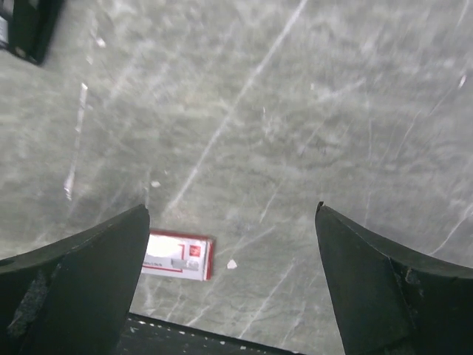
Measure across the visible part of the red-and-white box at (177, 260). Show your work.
Actual size: about 4.1 cm
Edge pixels: (175, 276), (181, 233)
Size in pixels = sqrt((181 - 175)^2 + (276 - 233)^2) = 43 px
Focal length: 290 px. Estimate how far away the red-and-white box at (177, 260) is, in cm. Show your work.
Depth = focal length * actual size / size in pixels = 290 * 4.1 / 43 = 27.7 cm
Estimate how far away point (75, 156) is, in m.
0.28
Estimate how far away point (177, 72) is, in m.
0.27
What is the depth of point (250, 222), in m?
0.27
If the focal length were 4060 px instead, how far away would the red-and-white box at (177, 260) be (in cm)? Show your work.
Depth = focal length * actual size / size in pixels = 4060 * 4.1 / 43 = 387.1 cm
